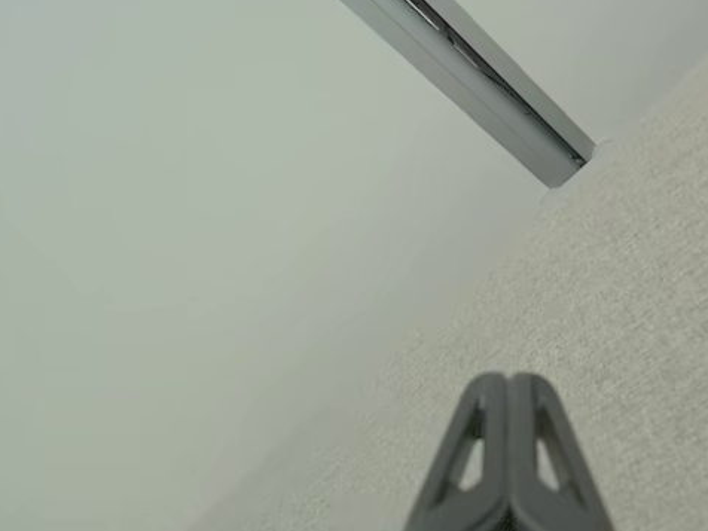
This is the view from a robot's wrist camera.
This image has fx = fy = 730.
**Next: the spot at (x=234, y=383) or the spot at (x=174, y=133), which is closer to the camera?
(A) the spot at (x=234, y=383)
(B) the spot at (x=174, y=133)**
B

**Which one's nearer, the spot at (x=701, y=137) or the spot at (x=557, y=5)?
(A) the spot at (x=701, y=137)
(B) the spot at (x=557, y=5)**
A

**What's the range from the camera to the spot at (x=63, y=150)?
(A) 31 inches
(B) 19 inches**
A

